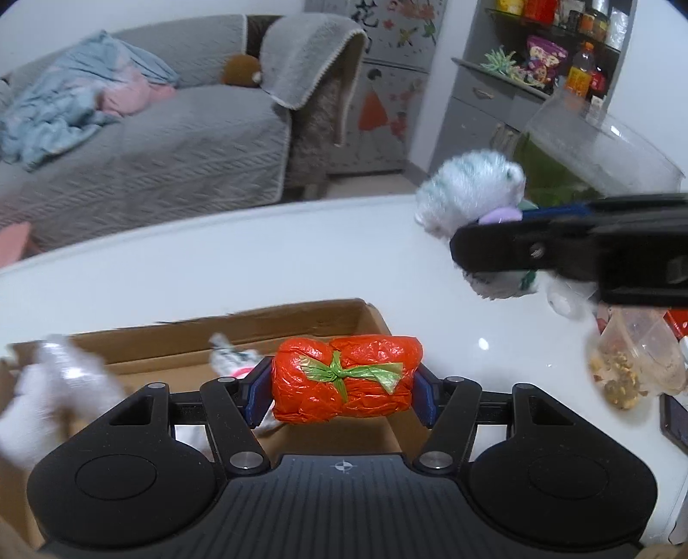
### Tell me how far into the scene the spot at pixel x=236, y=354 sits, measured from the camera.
22.1 cm.

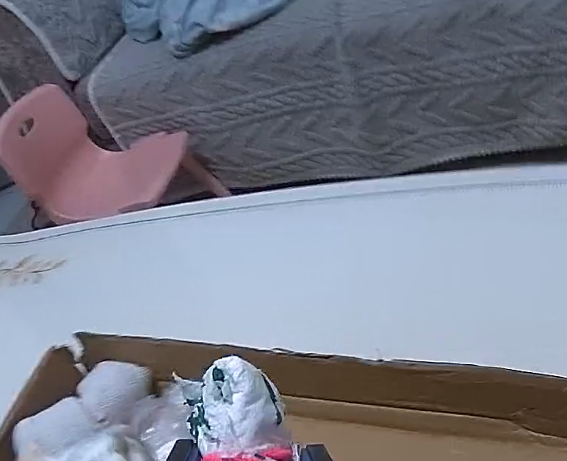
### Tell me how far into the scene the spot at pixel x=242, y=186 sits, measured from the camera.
130.8 cm.

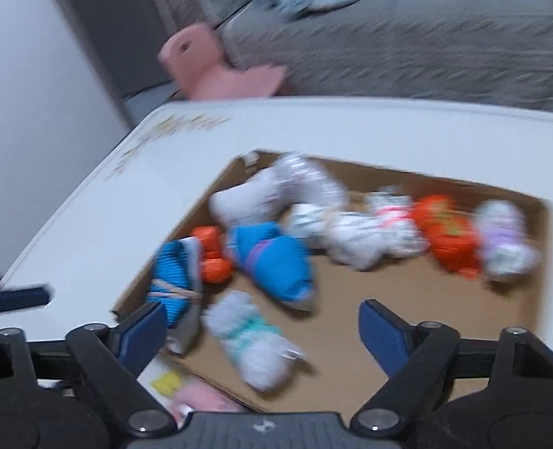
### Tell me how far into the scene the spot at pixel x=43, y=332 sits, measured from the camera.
38.4 cm.

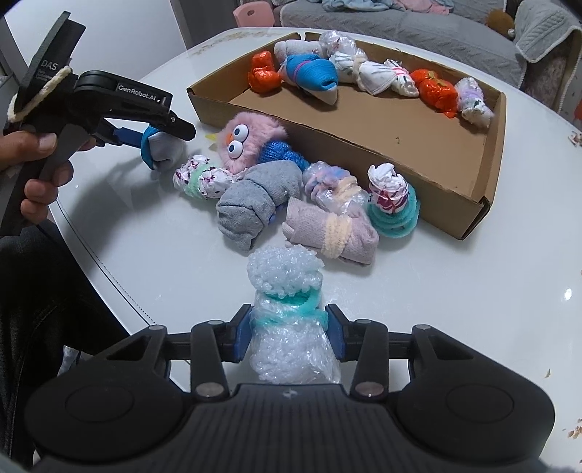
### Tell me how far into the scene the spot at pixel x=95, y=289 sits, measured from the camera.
19.7 cm.

